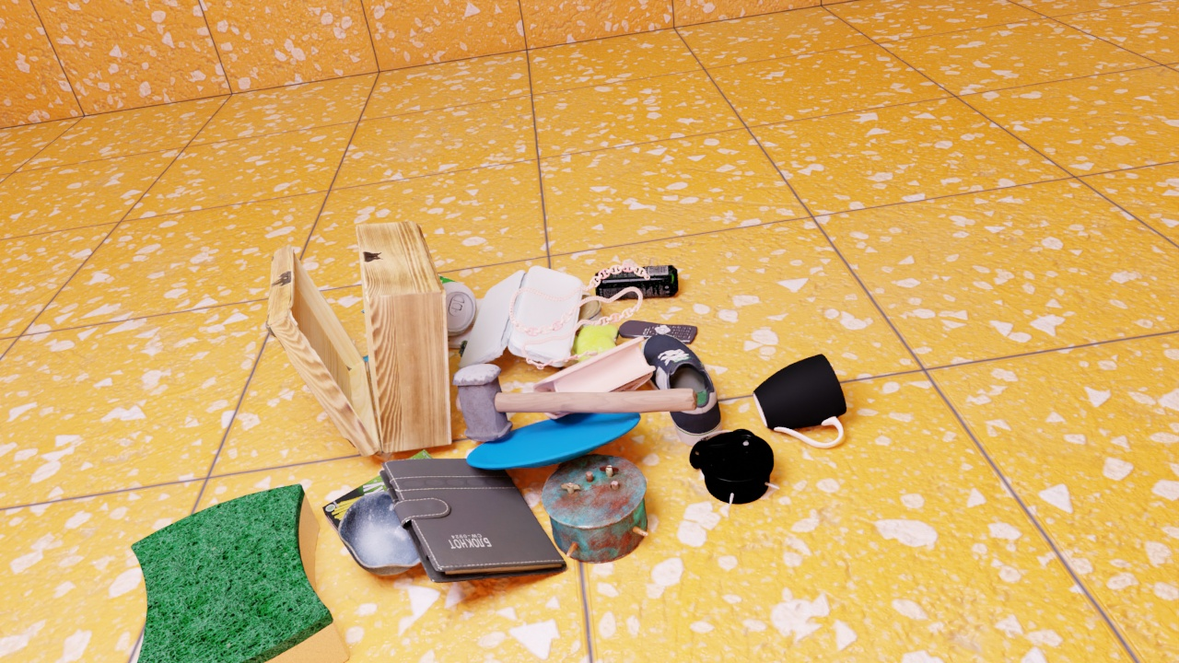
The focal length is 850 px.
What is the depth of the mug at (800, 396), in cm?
108.2
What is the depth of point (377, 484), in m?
1.050
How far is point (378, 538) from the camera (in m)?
0.949
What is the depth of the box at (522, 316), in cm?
128.8
